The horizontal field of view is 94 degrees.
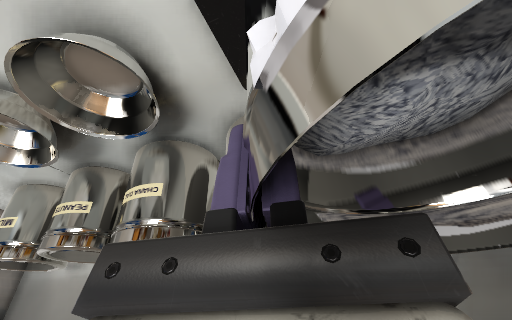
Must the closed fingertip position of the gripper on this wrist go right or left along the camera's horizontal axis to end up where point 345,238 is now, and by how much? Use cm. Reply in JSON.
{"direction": "right", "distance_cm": 1.9}

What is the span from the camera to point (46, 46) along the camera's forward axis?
27.8cm

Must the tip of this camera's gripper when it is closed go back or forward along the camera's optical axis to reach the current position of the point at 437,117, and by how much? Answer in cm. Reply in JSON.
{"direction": "forward", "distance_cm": 5.0}

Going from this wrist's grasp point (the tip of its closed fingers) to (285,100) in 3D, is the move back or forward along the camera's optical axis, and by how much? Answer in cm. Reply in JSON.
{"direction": "back", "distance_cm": 7.6}

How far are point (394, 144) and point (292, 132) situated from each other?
208 millimetres

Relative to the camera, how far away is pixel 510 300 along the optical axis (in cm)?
33.5

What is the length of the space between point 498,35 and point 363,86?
0.061m

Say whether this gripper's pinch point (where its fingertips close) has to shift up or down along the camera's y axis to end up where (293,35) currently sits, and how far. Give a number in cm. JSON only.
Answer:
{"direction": "up", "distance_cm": 2.5}

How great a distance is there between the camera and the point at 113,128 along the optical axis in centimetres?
36.3

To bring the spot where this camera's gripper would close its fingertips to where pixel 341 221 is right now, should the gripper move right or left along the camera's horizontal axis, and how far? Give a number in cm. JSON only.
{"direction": "right", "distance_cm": 1.9}

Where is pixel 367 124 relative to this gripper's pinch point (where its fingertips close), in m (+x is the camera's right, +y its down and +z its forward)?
(0.074, -0.019, 0.036)

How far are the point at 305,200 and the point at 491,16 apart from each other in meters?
0.133

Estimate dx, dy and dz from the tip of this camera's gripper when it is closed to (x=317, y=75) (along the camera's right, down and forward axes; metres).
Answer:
(0.008, -0.010, -0.085)

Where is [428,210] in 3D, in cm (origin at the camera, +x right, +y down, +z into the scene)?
(13.4, 3.9, 18.6)

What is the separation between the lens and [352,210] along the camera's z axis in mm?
189

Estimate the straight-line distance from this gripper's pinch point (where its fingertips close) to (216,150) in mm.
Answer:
385

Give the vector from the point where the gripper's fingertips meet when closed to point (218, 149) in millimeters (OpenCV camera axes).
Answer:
(-83, -16, 372)

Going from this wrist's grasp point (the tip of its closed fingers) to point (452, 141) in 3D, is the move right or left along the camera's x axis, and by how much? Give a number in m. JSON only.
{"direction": "right", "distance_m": 0.158}

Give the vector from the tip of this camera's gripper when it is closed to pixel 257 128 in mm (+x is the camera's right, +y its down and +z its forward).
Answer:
(-4, -4, -59)

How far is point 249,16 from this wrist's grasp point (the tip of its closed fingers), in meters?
0.065
